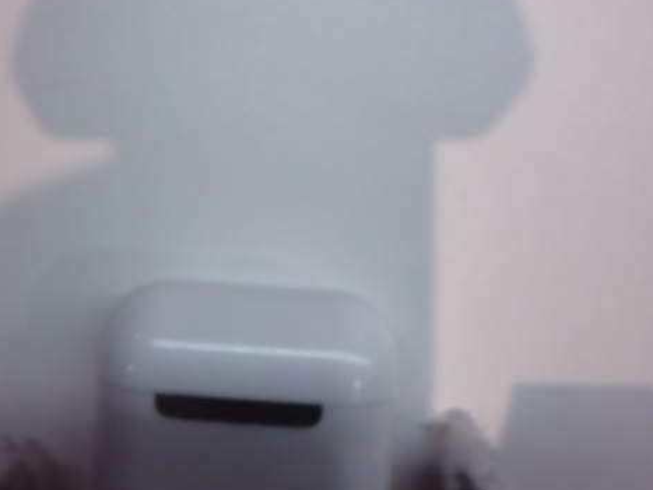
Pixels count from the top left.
What is the direct line distance between the point at column 586, row 333 and the point at column 167, row 455? I need it in centimeters. A rough figure will do.
Around 7 cm

Depth of the point at column 206, row 436 from the viewer? I need it in centimeters. A rough figure will do.
Around 8 cm

The point at column 628, row 132 — depth? I need it in centimeters. A rough figure will do.
Around 10 cm

i need the depth for the point at column 273, row 458
I need it in centimeters. A rough figure will do.
Around 8 cm

